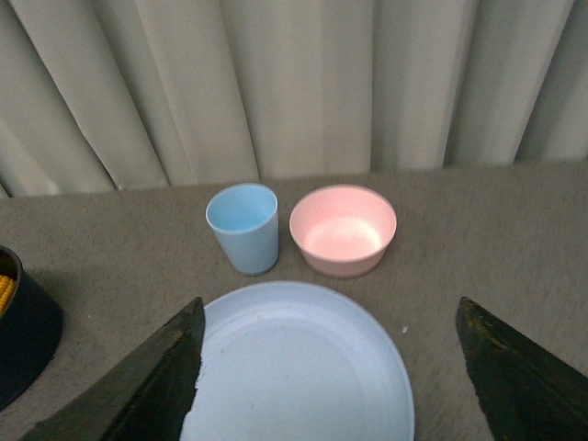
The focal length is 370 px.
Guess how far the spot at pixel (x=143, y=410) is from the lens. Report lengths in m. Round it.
Roughly 0.07 metres from the viewpoint.
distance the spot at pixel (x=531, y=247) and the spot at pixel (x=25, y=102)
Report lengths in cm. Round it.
64 centimetres or so.
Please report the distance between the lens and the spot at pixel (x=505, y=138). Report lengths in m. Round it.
0.51 metres from the camera.
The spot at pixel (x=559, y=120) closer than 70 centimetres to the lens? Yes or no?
Yes.
